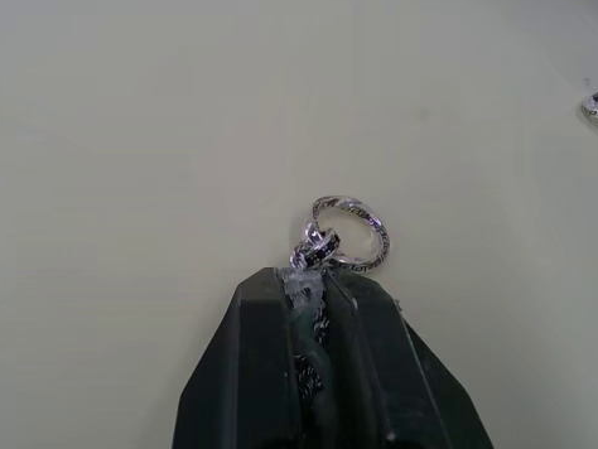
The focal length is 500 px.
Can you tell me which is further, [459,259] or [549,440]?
[459,259]

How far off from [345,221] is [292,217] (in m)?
0.012

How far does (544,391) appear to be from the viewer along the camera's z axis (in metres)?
0.091

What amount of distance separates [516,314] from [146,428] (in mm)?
73

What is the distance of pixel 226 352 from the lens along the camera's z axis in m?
0.068

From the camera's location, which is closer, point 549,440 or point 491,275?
point 549,440

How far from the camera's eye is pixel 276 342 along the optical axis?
68 mm

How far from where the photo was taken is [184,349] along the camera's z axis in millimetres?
88

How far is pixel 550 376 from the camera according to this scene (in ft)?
0.307

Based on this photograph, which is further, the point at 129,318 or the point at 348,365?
the point at 129,318

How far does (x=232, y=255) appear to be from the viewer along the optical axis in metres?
0.103

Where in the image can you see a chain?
[341,236]

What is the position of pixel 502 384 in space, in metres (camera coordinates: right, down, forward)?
(0.036, 0.028, 0.091)

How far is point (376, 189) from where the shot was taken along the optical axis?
11.9 centimetres

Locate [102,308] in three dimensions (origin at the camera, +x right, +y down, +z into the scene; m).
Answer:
(-0.038, 0.016, 0.093)

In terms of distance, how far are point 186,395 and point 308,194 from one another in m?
0.062

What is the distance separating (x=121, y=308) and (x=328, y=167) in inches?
2.31

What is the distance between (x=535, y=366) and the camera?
9.4 cm
